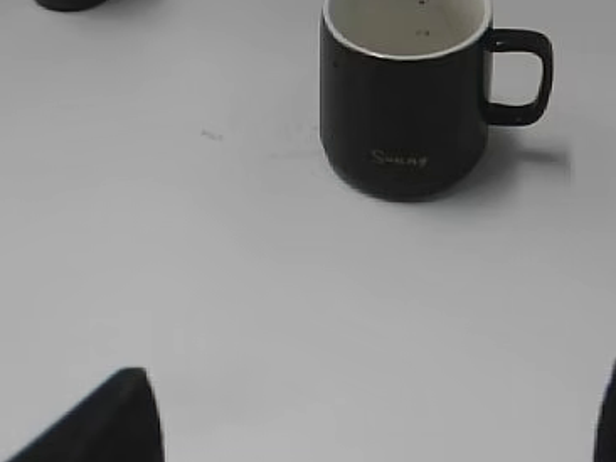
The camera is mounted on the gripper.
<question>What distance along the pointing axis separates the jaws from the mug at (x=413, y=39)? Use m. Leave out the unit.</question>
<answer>0.350</answer>
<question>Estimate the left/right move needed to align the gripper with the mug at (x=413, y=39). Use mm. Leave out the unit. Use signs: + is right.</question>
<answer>+22</answer>
